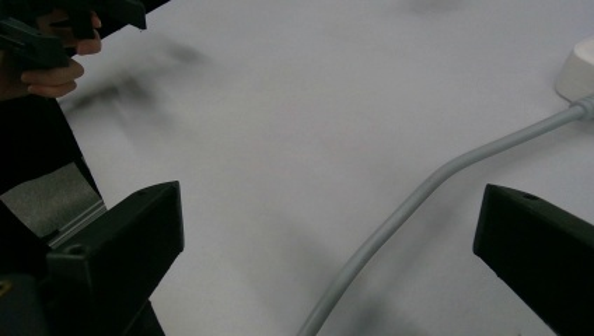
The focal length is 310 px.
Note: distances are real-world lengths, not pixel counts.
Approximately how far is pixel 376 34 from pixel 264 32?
13.3 centimetres

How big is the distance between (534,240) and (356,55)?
0.233m

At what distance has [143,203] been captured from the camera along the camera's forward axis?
7.6 centimetres

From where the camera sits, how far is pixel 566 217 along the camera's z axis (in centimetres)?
7.0

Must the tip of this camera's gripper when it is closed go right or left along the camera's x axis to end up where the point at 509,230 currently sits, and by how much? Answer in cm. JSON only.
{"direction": "right", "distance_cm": 4.7}

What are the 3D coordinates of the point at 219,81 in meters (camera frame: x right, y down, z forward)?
(-0.079, -0.088, 0.313)

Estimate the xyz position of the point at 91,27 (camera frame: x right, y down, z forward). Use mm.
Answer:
(-207, -142, 305)

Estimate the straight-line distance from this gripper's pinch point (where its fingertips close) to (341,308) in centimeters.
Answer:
7.5

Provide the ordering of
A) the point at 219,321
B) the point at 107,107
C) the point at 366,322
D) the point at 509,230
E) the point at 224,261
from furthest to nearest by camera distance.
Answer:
the point at 107,107 > the point at 224,261 > the point at 219,321 > the point at 366,322 > the point at 509,230

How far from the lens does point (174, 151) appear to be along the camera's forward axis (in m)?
0.264

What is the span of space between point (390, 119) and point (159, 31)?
395 millimetres

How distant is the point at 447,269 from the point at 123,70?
0.430 meters

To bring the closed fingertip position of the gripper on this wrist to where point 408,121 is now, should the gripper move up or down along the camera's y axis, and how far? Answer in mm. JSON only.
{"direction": "up", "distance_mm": 39}

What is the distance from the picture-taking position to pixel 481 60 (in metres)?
0.225

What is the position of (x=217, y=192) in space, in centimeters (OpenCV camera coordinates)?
(-5.7, 1.8, 22.1)

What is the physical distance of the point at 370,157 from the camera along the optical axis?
0.201m

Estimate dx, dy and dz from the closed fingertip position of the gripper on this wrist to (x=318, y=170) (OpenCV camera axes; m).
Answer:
(0.006, -0.005, 0.094)

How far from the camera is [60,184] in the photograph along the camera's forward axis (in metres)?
1.419

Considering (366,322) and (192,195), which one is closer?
(366,322)

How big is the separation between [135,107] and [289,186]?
0.228 m

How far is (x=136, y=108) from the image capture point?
0.328 m

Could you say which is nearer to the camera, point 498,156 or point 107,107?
point 498,156

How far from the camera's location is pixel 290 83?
10.88 inches

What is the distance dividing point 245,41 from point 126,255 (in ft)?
1.087

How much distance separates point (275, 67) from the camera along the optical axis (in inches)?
11.75

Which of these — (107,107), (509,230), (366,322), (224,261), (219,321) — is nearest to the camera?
(509,230)

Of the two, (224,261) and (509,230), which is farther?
(224,261)
